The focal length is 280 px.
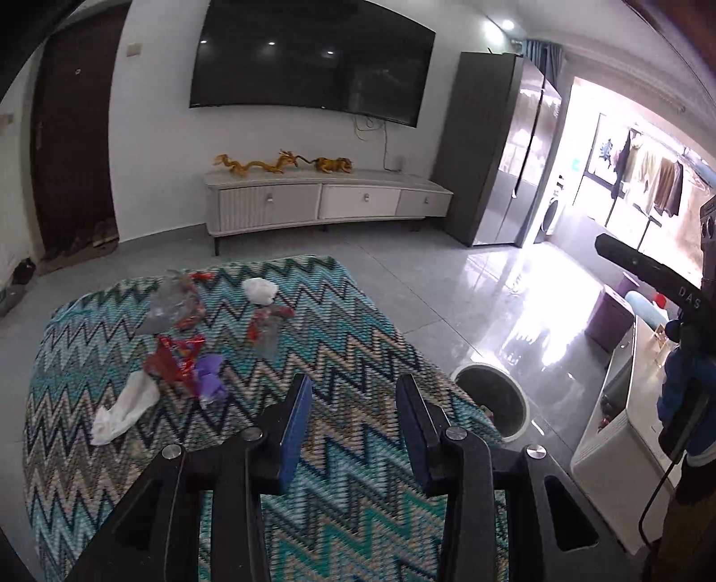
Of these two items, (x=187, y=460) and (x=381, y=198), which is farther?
(x=381, y=198)

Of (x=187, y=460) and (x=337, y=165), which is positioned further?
(x=337, y=165)

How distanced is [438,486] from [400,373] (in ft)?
0.953

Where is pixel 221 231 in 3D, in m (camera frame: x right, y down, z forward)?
(-0.686, -0.420, 1.278)

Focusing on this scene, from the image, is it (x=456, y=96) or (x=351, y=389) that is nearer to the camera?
(x=351, y=389)

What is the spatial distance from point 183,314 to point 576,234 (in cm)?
434.6

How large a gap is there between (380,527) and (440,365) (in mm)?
884

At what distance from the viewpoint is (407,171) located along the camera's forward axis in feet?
6.602

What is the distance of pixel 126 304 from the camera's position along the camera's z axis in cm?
34.0

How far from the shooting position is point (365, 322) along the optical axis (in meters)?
0.418

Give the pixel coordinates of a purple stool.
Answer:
(613, 314)

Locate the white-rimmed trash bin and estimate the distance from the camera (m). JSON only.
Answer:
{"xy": [519, 394], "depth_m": 0.619}

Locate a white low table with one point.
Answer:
[632,404]

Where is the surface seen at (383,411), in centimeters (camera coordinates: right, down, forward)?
(3.5, 11.5, 30.1)

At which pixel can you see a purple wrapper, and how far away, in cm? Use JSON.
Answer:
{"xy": [210, 376], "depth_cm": 25.6}

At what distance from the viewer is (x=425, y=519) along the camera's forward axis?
0.672 ft

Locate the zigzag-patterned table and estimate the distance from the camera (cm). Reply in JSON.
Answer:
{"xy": [358, 340], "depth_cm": 38.5}

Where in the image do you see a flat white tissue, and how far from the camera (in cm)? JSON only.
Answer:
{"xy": [125, 408], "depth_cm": 21.2}

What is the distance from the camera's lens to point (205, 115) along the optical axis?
1.024m

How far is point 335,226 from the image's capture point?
188.6 centimetres

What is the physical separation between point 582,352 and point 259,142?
2.314 m

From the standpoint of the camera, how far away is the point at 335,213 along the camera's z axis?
1.619 meters

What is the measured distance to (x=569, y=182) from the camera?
2499 millimetres
